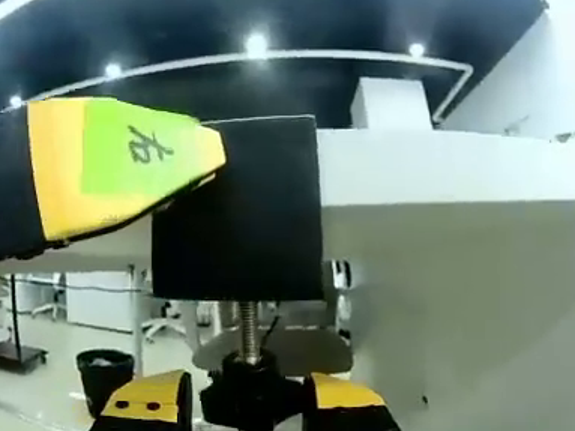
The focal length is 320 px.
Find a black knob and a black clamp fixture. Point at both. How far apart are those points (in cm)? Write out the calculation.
Black knob: at (246, 394), depth ≈ 9.0 cm
Black clamp fixture: at (237, 230), depth ≈ 8.8 cm
Gap in the image plane ≈ 5.3 cm
Depth gap = 9.0 − 8.8 = 0.2 cm
Straight-line distance = √(gap in the image plane² + depth gap²) = √(5.3² + 0.2²) = 5.3 cm
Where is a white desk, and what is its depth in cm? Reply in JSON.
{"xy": [464, 176], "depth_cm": 8.5}
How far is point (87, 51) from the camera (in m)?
2.701
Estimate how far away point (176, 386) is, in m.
0.089
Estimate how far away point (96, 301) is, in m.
1.999
